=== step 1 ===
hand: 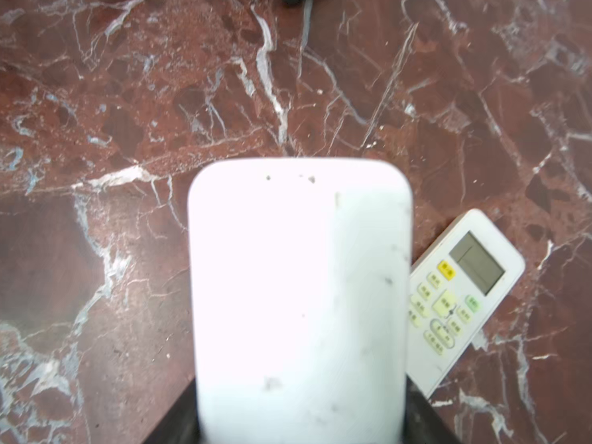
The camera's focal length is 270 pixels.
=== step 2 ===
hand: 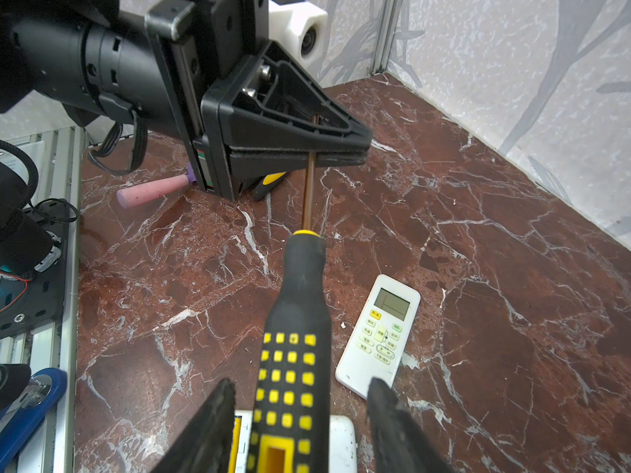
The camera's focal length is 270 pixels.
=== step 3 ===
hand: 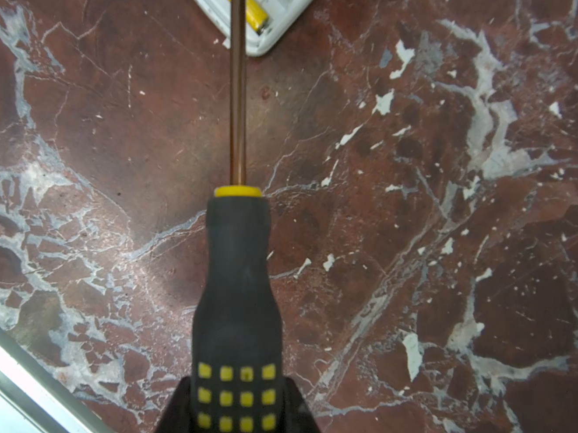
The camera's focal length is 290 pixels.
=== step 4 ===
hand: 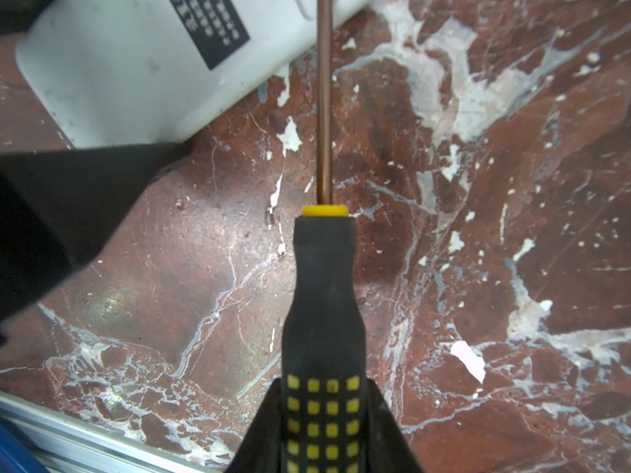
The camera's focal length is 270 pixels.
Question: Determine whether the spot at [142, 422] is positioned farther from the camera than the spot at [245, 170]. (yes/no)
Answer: Yes

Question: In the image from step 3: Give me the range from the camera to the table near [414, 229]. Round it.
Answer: Looks like 18 centimeters.

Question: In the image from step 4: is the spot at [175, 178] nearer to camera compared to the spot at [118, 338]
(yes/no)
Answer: Yes

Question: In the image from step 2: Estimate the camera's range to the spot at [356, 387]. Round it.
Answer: Maybe 27 centimeters.

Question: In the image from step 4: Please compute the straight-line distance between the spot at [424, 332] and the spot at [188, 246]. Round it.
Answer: Close to 12 centimeters.

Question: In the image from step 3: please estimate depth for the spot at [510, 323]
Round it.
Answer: The spot at [510, 323] sits about 20 centimeters away.

